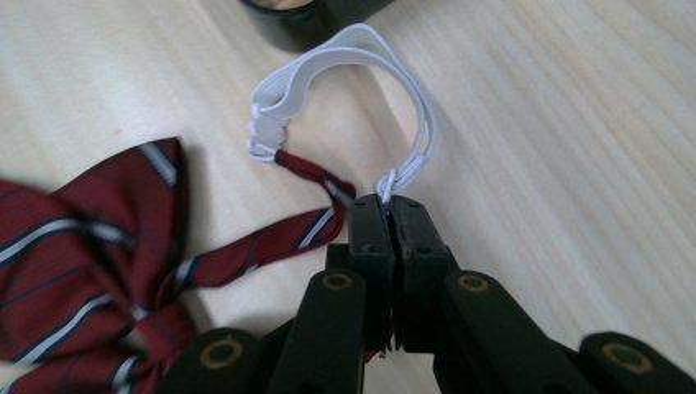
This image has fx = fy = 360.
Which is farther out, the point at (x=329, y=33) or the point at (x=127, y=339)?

the point at (x=127, y=339)

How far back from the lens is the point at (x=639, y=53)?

13.2 centimetres

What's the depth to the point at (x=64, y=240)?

12.3 centimetres

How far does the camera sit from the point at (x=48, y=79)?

13.7 centimetres

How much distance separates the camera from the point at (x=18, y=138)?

13.7 centimetres

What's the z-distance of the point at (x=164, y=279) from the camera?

12.6 centimetres

